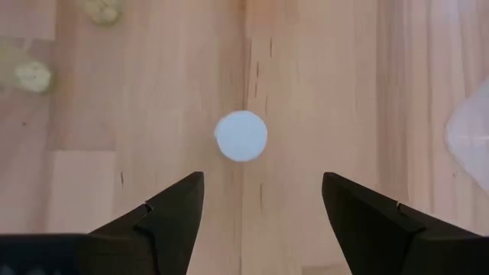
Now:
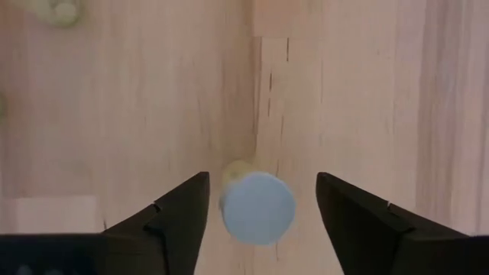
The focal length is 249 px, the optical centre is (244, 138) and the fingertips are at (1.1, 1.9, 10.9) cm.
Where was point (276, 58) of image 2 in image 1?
[262, 54]
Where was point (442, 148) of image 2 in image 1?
[396, 127]
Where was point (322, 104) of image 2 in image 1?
[298, 89]
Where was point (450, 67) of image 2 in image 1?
[399, 66]
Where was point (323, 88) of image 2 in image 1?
[299, 77]
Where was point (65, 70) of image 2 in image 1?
[104, 56]
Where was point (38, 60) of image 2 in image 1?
[85, 48]
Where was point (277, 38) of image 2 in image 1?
[263, 39]
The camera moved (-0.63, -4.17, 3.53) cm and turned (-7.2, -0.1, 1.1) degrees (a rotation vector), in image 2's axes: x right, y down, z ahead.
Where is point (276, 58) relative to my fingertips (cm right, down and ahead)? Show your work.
Same point in image 1: (262, 54)
Lens distortion: small
Corrected for the turn = (262, 54) rotated by (7.2, 0.1, -1.1) degrees = (261, 17)
Parallax in y = 17 - 58 = -41 px
Pixels from centre = 17 - 138 = -121 px
Depth = (focal length * move down - pixels from centre * move ahead) / parallax = (249 * (-4.17) - (-121) * 3.53) / (-41) = (-1038.33 - (-427.13)) / (-41) = -611.2 / (-41) = 14.9 cm
Right of the camera = (x - centre x) * depth / focal length = (276 - 244) * 14.9 / 249 = 1.9 cm
Down from the camera = (y - centre y) * depth / focal length = (58 - 138) * 14.9 / 249 = -4.8 cm
From the fingertips = (right, down, depth) - fingertips = (1.9, -4.8, 14.9) - (1.1, 1.9, 10.9) = (0.8, -6.7, 4.0) cm
Between the fingers? no
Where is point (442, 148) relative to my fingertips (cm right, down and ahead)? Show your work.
Same point in image 1: (396, 127)
Lens distortion: small
Corrected for the turn = (396, 127) rotated by (7.2, 0.1, -1.1) degrees = (398, 92)
Parallax in y = 92 - 148 = -56 px
Pixels from centre = 92 - 138 = -46 px
Depth = (focal length * move down - pixels from centre * move ahead) / parallax = (249 * (-4.17) - (-46) * 3.53) / (-56) = (-1038.33 - (-162.38)) / (-56) = -875.95 / (-56) = 15.6 cm
Right of the camera ~ 12.6 cm
Down from the camera ~ 0.6 cm
From the fingertips = (right, down, depth) - fingertips = (12.6, 0.6, 15.6) - (1.1, 1.9, 10.9) = (11.5, -1.3, 4.7) cm
Between the fingers? no
